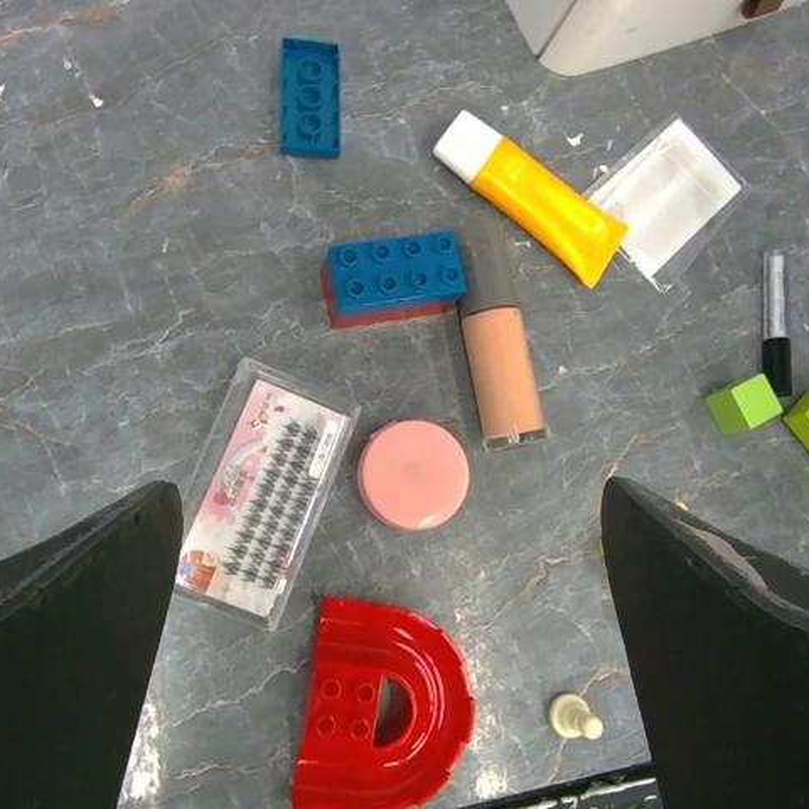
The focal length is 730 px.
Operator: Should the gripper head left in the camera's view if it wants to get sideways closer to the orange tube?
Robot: no
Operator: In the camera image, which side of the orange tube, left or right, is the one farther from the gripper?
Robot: right
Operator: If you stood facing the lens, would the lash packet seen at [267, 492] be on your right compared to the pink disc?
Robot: yes
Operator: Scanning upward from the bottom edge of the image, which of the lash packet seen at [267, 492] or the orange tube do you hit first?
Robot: the lash packet
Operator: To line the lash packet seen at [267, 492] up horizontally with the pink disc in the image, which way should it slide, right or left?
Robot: right
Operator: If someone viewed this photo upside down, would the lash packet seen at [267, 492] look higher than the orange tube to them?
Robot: yes
